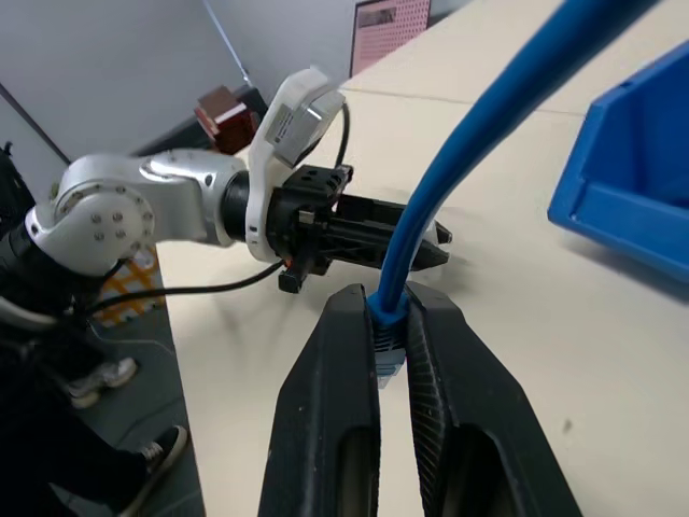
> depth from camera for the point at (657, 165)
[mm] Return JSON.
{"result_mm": 229}
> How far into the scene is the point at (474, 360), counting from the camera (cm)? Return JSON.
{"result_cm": 6.8}
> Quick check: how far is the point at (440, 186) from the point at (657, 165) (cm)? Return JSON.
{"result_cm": 23.2}
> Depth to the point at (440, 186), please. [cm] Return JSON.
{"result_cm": 6.4}
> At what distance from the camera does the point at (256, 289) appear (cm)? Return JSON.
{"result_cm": 34.9}
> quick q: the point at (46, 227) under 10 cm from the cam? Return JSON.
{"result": false}
